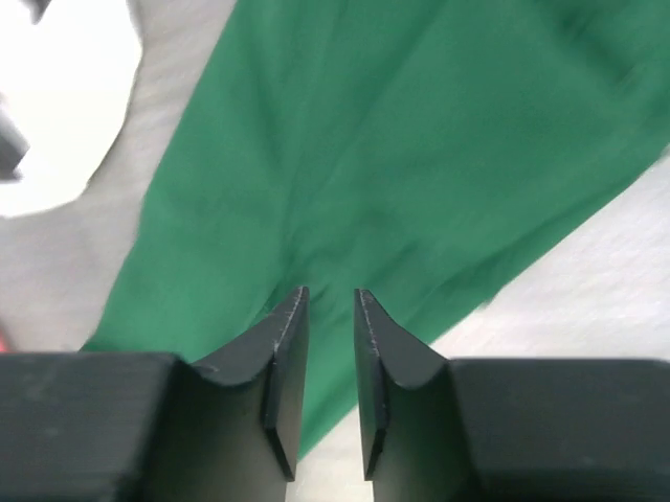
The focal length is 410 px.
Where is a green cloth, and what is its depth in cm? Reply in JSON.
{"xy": [399, 149], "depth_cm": 23.7}
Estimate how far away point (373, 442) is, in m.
0.068
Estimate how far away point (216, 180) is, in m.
0.276
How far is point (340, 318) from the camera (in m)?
0.284
